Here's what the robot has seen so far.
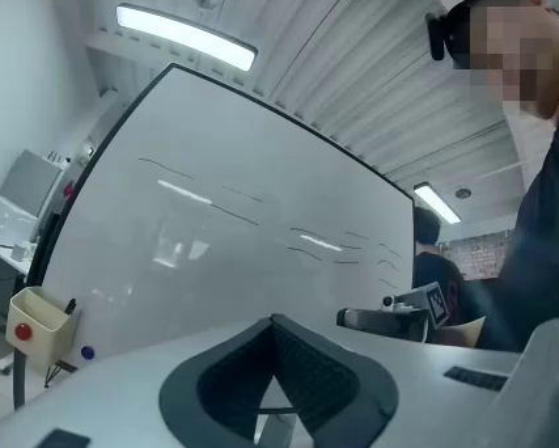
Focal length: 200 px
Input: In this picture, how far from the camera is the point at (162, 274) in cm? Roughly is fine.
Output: 38 cm.
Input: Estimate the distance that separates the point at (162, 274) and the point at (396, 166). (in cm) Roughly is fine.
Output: They're about 254 cm apart.
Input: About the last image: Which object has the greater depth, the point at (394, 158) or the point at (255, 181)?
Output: The farther one is the point at (394, 158).
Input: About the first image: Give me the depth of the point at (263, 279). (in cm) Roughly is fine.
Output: It's roughly 47 cm from the lens.
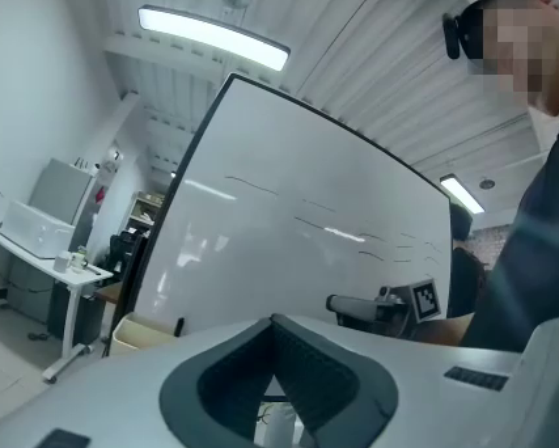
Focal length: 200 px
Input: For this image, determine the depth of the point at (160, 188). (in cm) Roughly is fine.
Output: Estimated at 315 cm.
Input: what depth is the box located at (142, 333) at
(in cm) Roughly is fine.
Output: Maybe 31 cm.
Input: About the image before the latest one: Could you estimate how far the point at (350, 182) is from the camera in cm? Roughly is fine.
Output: It's roughly 67 cm from the lens.
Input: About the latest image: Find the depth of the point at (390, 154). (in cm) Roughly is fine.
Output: Estimated at 70 cm.
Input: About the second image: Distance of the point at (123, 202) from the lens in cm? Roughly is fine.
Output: I'd say 262 cm.
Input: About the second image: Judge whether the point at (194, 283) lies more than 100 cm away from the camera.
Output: nope
